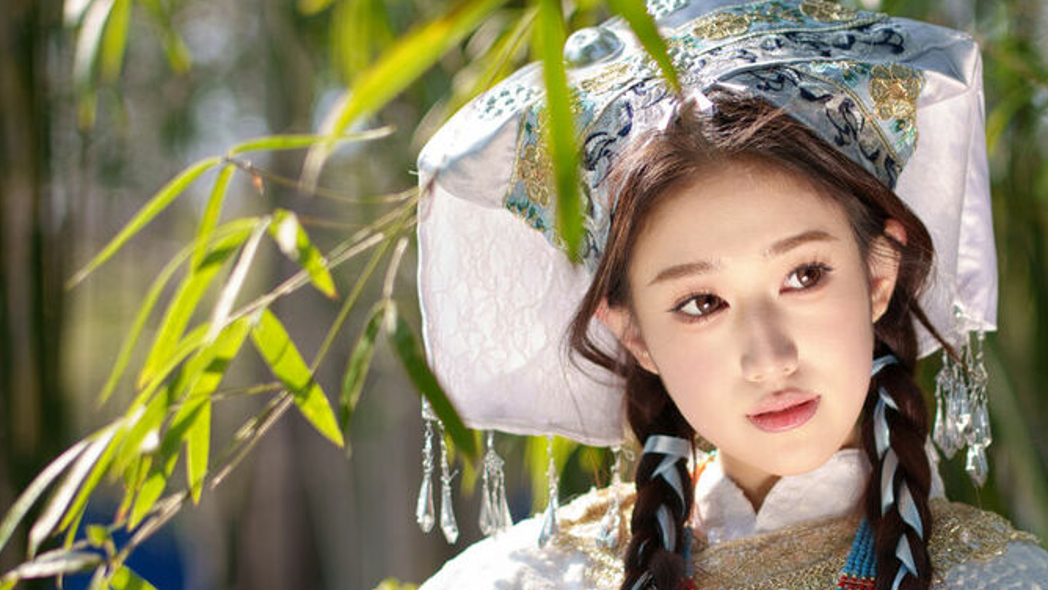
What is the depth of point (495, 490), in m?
1.942
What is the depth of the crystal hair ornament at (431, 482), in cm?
194.0
